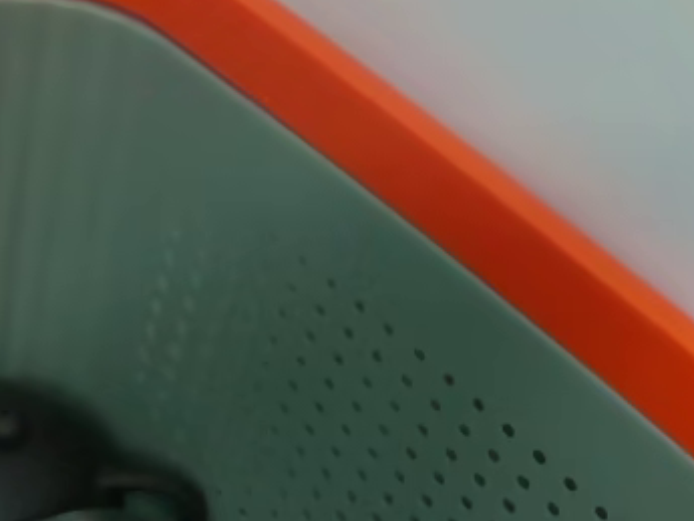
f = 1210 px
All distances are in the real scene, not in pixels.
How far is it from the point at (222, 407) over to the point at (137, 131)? 8.6 centimeters
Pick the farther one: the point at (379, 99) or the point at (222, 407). the point at (222, 407)
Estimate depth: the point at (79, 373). 39.2 centimeters
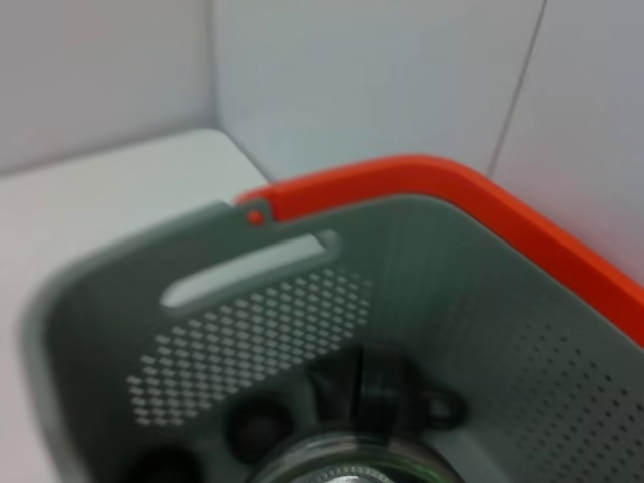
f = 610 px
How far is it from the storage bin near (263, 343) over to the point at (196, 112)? 38.8 centimeters
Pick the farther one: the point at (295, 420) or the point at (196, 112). the point at (196, 112)
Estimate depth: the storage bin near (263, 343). 39.6 centimeters
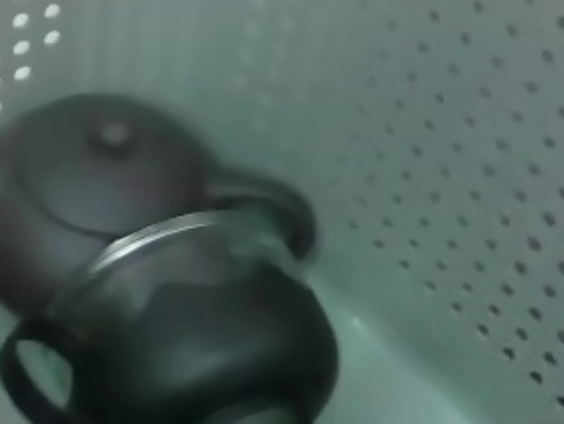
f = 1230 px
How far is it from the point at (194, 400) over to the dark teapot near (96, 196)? 6.8 centimeters
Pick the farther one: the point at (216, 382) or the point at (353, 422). the point at (353, 422)
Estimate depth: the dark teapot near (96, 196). 33.4 centimeters
